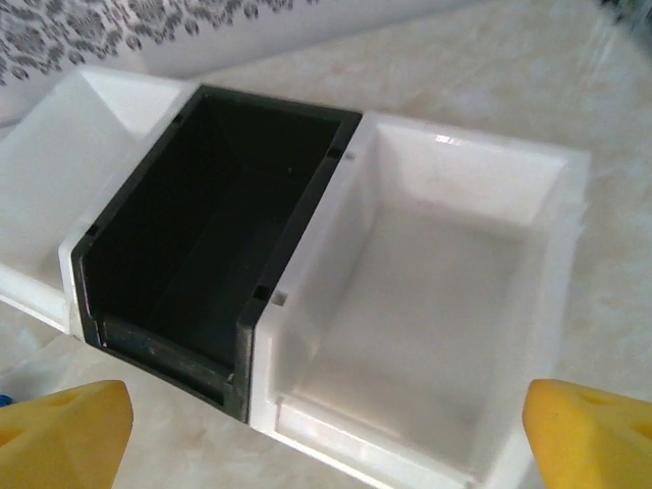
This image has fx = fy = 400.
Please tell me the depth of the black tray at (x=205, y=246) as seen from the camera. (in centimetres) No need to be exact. 30cm
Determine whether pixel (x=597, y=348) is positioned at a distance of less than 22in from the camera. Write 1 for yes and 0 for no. 1
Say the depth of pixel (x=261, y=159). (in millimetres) 303mm
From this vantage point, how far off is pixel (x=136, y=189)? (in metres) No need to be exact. 0.24m
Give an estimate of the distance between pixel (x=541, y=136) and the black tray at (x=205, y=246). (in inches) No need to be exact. 11in
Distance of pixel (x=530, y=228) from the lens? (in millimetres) 248mm
